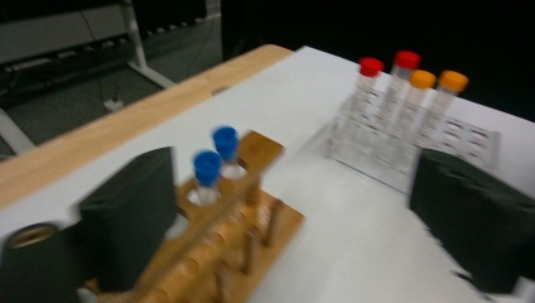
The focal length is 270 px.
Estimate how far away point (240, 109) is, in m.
0.412
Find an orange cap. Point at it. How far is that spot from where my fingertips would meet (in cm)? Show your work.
Where the fingertips would meet: at (292, 167), depth ≈ 11.2 cm
Orange cap: at (452, 80), depth ≈ 26.8 cm
Ahead = object depth − fingertip depth = 26.8 − 11.2 = 15.6 cm
Right of the fingertips ≈ 17.3 cm
Down from the fingertips ≈ -7.7 cm
Total distance = √(ahead² + right² + down²) = √(15.6² + 17.3² + (-7.7)²) = 24.5 cm
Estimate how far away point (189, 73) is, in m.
1.728
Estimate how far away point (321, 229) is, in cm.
26.8
